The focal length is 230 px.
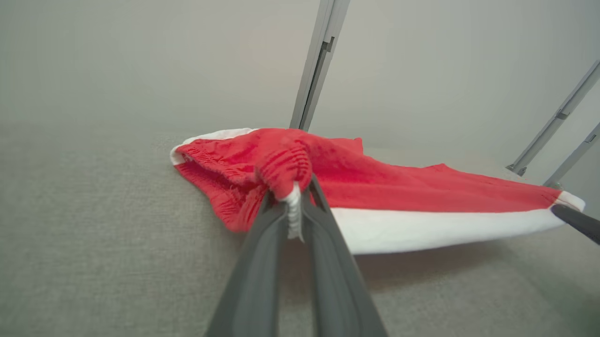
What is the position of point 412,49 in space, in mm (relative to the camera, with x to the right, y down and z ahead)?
(297, -299, 596)

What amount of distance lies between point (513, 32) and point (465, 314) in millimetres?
827

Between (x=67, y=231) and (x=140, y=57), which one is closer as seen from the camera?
(x=67, y=231)

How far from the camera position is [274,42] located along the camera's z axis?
511mm

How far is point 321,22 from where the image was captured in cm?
49.0

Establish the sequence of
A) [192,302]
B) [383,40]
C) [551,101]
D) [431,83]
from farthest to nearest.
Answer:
1. [551,101]
2. [431,83]
3. [383,40]
4. [192,302]

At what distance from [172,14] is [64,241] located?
46.4 cm

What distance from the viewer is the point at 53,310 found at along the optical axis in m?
0.115

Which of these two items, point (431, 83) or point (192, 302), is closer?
point (192, 302)

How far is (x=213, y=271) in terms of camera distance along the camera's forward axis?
15.4cm

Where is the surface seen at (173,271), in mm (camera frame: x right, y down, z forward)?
(-83, 71, 148)

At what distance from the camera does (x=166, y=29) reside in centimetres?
45.2

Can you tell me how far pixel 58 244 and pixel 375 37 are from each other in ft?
2.132

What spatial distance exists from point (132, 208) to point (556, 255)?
17.80 inches

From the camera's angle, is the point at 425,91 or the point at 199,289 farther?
the point at 425,91

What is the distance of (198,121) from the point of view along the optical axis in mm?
578

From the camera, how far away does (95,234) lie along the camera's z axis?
0.513 feet

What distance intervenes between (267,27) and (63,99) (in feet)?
1.562

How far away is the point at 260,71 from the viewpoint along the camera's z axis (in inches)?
21.36

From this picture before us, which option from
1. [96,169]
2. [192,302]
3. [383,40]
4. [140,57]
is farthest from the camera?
[383,40]

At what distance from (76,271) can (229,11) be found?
0.498 meters

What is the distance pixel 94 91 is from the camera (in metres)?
0.487

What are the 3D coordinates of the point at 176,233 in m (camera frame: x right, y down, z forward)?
(-0.093, 0.053, 0.172)
